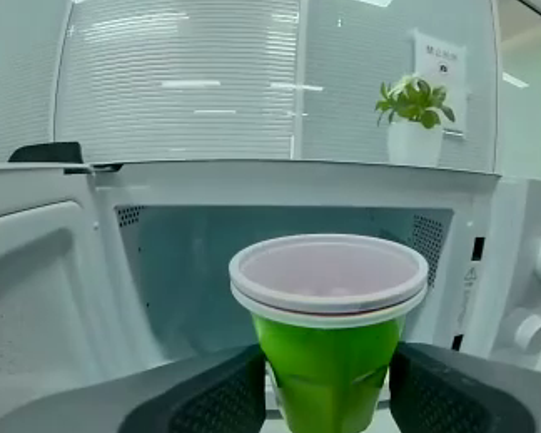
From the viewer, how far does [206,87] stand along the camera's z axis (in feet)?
3.305

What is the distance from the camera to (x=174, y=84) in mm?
1003

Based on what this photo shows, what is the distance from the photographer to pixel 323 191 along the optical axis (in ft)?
0.596

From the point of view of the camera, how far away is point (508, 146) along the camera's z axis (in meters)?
1.061

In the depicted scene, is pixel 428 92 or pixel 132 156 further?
pixel 132 156

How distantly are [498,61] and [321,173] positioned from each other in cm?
167.3

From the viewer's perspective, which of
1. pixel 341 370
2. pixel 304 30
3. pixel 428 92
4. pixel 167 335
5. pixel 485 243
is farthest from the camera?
pixel 304 30

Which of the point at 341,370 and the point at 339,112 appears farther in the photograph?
the point at 339,112

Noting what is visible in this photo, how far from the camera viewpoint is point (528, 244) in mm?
143

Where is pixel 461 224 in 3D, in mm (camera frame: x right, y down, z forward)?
(165, 7, 179)

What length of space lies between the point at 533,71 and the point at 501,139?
27.35 inches

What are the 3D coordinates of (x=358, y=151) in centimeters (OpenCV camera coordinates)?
(38.2, -29.6, 105.5)

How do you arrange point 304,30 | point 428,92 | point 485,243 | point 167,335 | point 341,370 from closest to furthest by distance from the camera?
1. point 341,370
2. point 485,243
3. point 167,335
4. point 428,92
5. point 304,30

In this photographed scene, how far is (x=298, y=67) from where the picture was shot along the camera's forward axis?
0.987 meters

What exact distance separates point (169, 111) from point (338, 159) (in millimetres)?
749

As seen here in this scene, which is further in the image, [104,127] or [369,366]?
[104,127]

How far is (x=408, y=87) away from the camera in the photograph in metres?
0.302

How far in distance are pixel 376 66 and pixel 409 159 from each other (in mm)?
936

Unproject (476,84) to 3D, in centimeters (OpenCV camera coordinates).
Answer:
(106.5, -73.6, 97.6)

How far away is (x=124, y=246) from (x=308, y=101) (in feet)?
3.261

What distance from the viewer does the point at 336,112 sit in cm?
102.5

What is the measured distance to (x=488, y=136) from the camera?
1.026m

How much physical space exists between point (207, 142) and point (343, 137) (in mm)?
576
